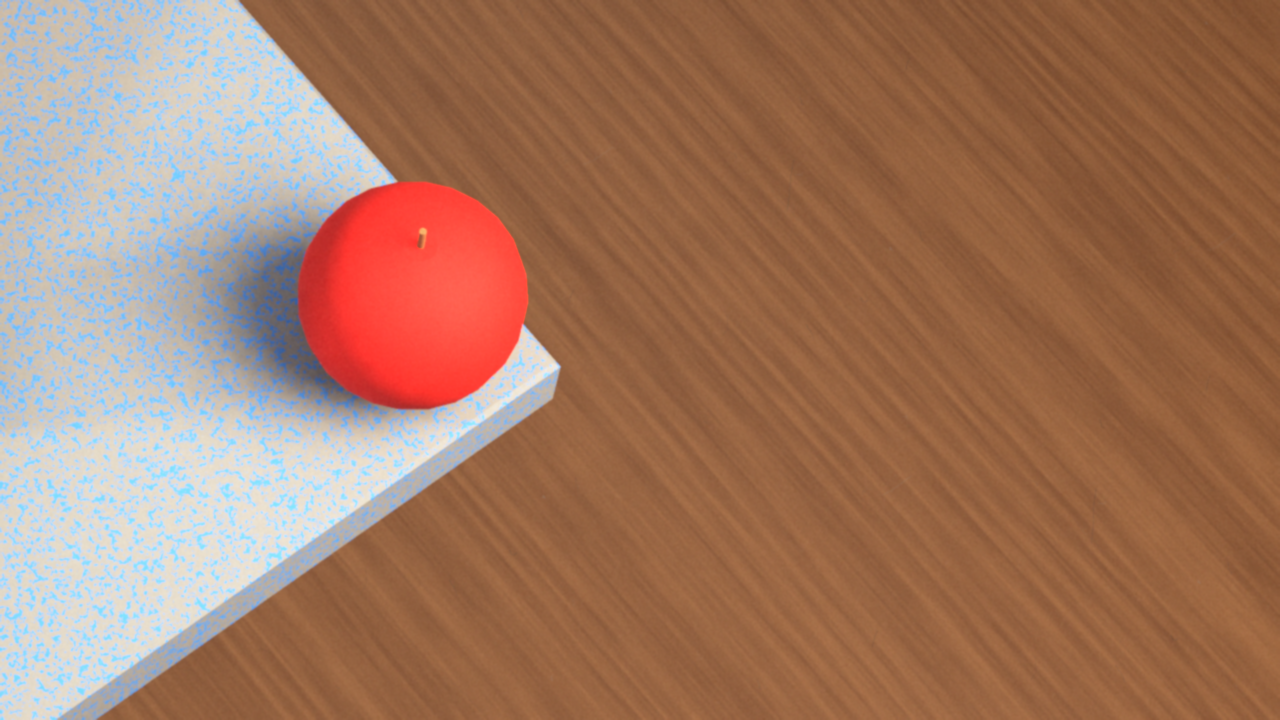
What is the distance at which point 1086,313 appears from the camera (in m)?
2.41

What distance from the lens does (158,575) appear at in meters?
1.22

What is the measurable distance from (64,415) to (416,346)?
130mm

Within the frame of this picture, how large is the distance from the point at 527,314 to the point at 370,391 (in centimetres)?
113.3

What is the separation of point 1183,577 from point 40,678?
1.26 metres

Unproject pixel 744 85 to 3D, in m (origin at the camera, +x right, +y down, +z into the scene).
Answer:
(0.071, -0.186, 2.450)

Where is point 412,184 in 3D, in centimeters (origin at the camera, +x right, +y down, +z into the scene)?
(-7.7, -6.0, 122.7)

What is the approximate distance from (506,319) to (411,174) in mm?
1179

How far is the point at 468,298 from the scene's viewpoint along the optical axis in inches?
47.41

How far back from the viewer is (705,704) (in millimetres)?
2246

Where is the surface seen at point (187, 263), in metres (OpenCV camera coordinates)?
(-0.159, -0.034, 1.271)

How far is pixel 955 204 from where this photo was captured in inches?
95.67

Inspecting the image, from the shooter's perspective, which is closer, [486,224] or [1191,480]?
[486,224]

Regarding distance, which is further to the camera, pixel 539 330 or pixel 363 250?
pixel 539 330

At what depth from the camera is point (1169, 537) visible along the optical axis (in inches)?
92.13

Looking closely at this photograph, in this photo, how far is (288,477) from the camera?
4.066ft

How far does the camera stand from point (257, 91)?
51.38 inches

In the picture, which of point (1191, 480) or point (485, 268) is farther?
point (1191, 480)

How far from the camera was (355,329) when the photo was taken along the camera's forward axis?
3.947 ft

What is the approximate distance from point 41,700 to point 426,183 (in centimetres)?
21.6
